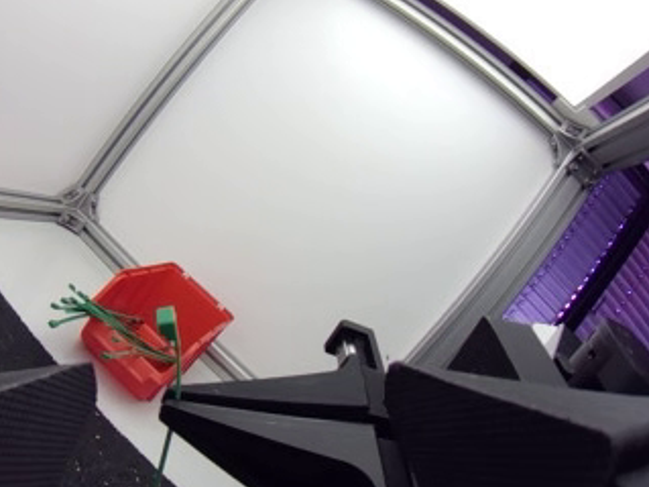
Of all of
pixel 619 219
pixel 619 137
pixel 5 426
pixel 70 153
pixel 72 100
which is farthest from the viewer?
pixel 619 219

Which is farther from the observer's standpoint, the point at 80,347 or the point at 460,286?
the point at 460,286

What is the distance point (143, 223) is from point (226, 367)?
0.335 meters

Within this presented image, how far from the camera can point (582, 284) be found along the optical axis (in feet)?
8.162

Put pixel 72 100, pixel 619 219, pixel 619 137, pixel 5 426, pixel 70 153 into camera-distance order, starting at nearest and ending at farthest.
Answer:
1. pixel 5 426
2. pixel 619 137
3. pixel 72 100
4. pixel 70 153
5. pixel 619 219

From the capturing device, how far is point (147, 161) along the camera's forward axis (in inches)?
34.55

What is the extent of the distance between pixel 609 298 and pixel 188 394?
9.256 feet

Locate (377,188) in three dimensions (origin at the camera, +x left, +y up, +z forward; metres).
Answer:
(-0.098, 0.100, 0.842)

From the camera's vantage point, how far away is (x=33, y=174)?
71.4 centimetres

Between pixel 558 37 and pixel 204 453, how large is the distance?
728 mm

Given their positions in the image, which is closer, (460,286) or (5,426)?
(5,426)

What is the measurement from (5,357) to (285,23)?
2.557 ft

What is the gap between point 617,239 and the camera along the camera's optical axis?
2.428 metres

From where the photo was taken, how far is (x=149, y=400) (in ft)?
1.903

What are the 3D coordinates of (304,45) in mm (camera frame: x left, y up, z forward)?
(29, 389, 855)

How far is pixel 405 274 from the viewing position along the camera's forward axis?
836 mm

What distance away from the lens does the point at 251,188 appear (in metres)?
0.861

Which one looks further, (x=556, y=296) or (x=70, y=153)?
(x=556, y=296)

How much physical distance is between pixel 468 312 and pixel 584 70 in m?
0.453

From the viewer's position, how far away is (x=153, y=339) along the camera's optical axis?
2.394 ft

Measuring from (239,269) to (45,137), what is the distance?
1.429ft

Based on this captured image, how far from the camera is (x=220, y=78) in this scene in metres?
0.866

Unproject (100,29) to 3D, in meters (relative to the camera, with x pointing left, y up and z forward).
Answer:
(0.346, 0.351, 0.623)
